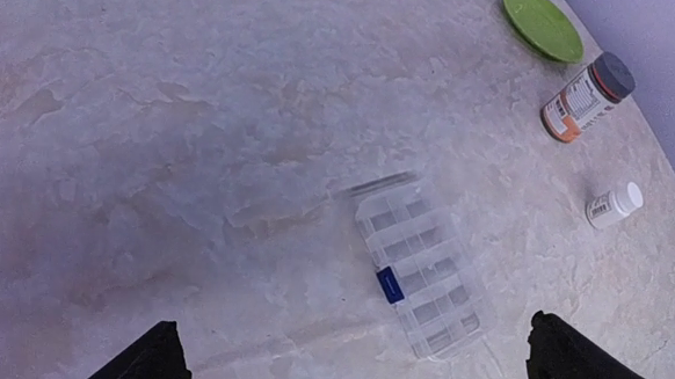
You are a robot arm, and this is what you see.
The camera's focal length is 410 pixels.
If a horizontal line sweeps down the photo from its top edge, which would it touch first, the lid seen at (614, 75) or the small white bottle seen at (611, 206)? The lid.
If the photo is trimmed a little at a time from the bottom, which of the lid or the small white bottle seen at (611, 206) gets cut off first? The small white bottle.
